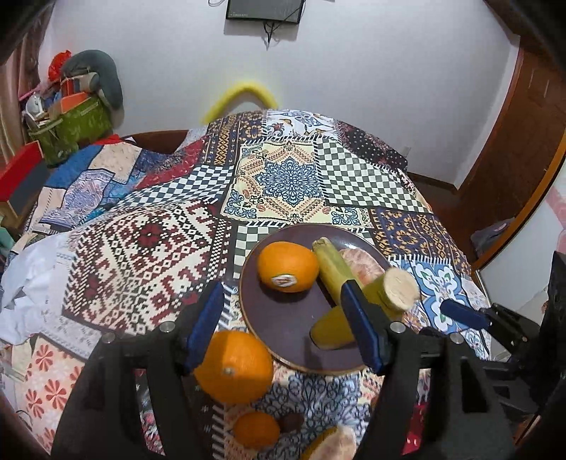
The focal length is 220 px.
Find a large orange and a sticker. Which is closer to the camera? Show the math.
Large orange: at (234, 372), depth ≈ 13.0 cm
Sticker: at (283, 280), depth ≈ 20.2 cm
Comparison: 13.0 < 20.2
Closer to the camera: large orange
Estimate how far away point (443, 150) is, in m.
1.48
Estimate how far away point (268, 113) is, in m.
0.53
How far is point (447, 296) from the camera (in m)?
0.26
